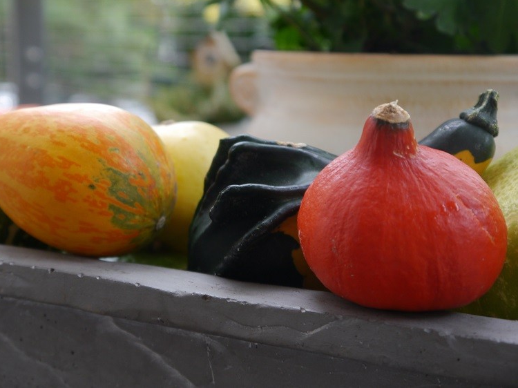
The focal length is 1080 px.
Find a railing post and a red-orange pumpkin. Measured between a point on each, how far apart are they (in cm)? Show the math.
Railing post: at (27, 12), depth ≈ 226.3 cm
Red-orange pumpkin: at (400, 223), depth ≈ 54.0 cm
Offset in the image plane ≈ 56.2 cm
Depth offset = 226.3 − 54.0 = 172.3 cm
Total distance = √(offset in the image plane² + depth offset²) = √(56.2² + 172.3²) = 181.2 cm
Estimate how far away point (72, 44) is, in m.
2.81
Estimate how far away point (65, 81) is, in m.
2.73
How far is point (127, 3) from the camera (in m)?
2.87
